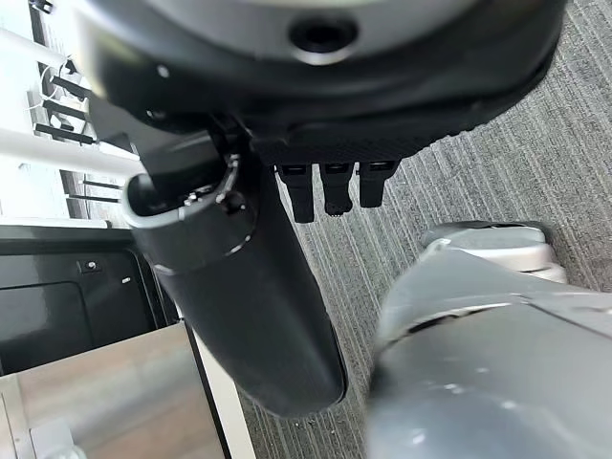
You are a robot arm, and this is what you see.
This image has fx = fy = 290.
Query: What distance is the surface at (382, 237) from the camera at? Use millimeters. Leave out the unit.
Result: 652
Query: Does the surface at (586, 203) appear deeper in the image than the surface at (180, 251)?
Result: Yes.
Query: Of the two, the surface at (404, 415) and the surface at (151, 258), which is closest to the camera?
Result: surface at (151, 258)
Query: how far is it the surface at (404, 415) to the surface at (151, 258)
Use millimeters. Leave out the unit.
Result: 109
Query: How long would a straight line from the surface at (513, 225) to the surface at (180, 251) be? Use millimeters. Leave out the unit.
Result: 626
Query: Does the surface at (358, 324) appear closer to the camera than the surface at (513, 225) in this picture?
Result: No.
